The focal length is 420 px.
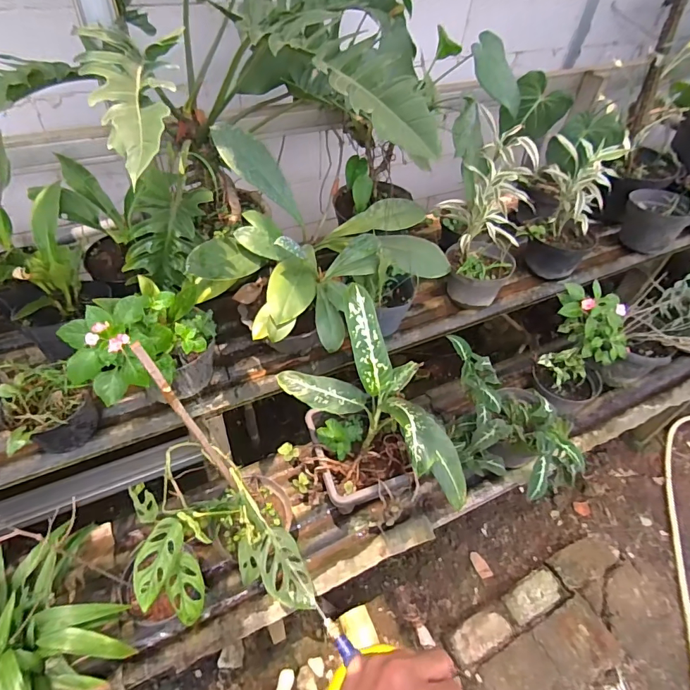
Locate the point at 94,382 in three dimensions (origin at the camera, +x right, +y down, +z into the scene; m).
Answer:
(-0.415, 0.060, 0.692)

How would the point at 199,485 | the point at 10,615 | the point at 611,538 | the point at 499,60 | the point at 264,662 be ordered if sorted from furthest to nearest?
the point at 611,538 > the point at 264,662 > the point at 199,485 > the point at 499,60 > the point at 10,615

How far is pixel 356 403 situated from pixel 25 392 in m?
0.62

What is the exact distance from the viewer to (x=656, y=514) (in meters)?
1.69

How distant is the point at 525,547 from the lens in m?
1.57

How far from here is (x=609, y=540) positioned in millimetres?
1583

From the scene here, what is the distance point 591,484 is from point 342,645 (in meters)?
1.64

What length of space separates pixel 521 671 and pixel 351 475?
0.88 metres

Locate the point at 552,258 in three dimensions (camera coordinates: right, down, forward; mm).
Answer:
(592, -253, 1218)

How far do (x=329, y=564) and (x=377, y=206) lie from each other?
88.3cm

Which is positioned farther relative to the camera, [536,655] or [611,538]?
[611,538]

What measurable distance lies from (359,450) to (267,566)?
0.34m

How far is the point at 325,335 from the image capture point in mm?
829

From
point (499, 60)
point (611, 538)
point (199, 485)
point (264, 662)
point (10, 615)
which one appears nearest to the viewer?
point (10, 615)

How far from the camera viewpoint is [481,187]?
0.98 meters

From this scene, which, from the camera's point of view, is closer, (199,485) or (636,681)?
(199,485)

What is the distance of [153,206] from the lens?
866 millimetres

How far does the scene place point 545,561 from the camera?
1537mm

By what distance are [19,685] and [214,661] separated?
782 millimetres

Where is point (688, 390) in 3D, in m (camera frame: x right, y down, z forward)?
(1.121, 0.145, 1.423)

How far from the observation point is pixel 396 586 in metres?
1.48

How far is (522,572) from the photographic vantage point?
5.017ft

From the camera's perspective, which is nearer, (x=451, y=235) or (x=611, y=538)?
(x=451, y=235)
